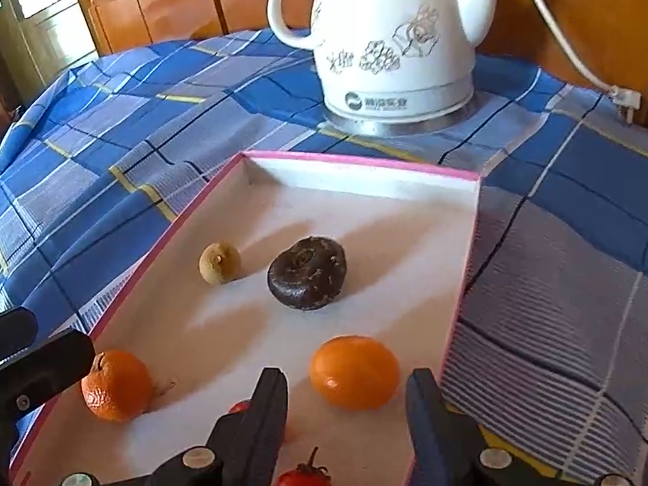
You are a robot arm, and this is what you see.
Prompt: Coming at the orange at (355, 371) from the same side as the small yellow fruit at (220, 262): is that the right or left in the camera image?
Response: left

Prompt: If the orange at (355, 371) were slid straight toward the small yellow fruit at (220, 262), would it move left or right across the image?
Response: left

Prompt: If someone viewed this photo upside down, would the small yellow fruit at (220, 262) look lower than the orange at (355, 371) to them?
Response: yes

